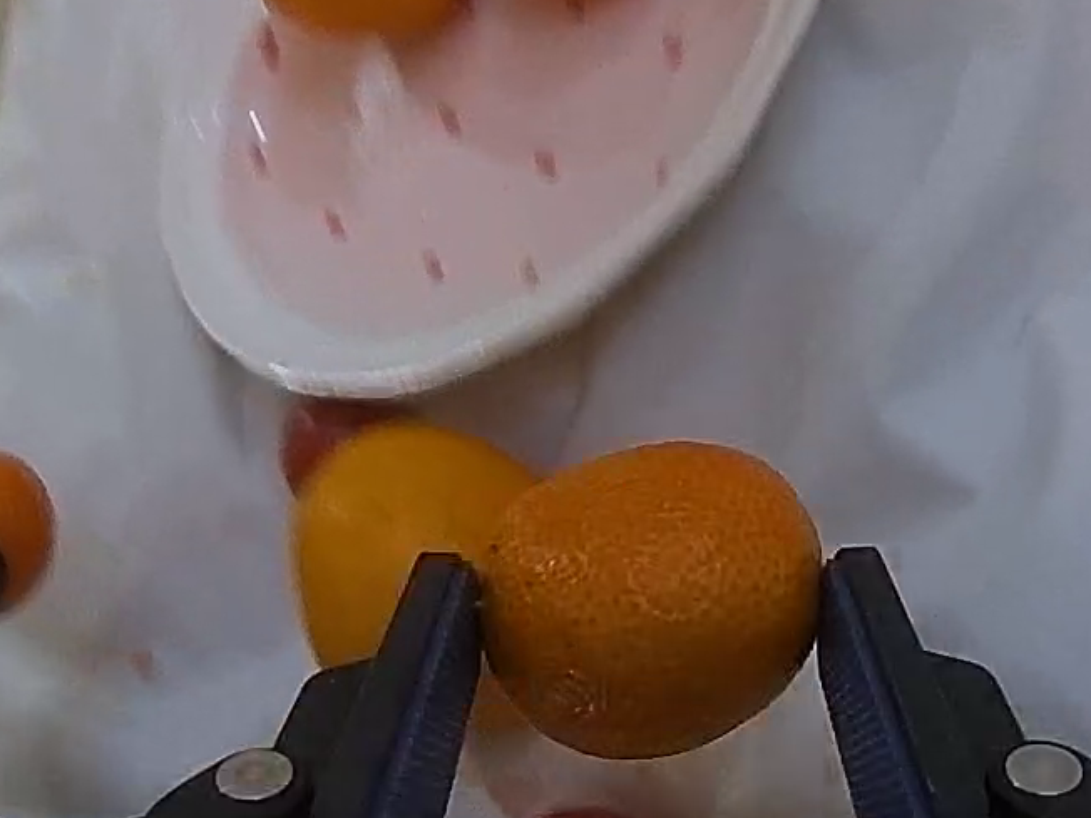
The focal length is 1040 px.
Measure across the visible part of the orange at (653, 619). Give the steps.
Physical span ≈ 3.9 cm
Opposite edges: (646, 447), (660, 754)
Span in pixels = √((660 − 646)² + (754 − 447)²) = 307 px
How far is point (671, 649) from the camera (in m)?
0.115
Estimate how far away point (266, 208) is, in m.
0.274
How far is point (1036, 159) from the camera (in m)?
0.182
